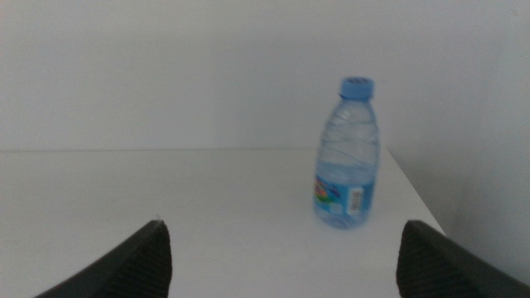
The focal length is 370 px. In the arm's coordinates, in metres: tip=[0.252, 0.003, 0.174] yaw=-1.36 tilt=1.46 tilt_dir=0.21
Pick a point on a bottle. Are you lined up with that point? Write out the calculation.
Bottle: at (349, 151)
Where the gripper would land if lowered vertically: below the image
Offset right in the image ≈ 0.075 m
Offset up in the image ≈ 0.237 m
Image right, in the arm's axes = (cos(yaw), sin(yaw)) = (cos(-1.36), sin(-1.36)) = (0.209, -0.978)
Image up, in the arm's axes = (-sin(yaw), cos(yaw)) = (0.978, 0.209)
Move = offset right × image right + offset up × image up = 0.075 × (0.209, -0.978) + 0.237 × (0.978, 0.209) = (0.247, -0.024) m
Target = tip + move = (0.252, 0.003) + (0.247, -0.024) = (0.499, -0.021) m
Distance to move = √(0.247² + (-0.024)²) = 0.248 m
Lined up (within 0.02 m)? 0.248 ≥ 0.02, so no
